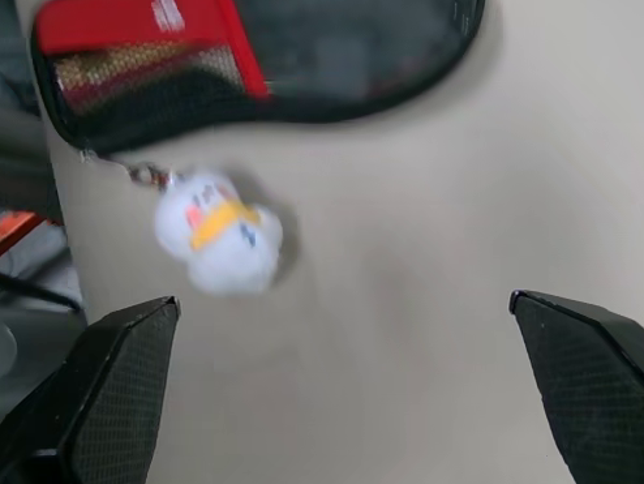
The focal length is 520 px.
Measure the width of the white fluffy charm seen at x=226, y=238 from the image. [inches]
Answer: 1.7 inches
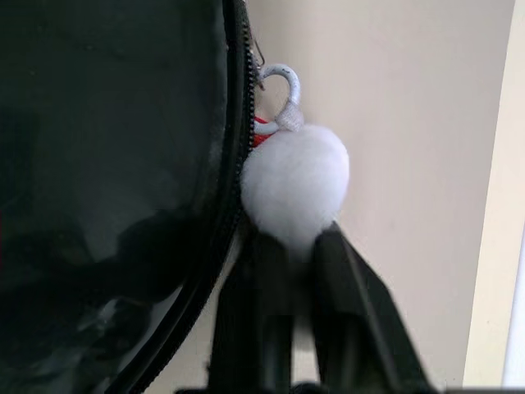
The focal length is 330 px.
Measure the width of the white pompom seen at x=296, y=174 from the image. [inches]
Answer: 1.0 inches
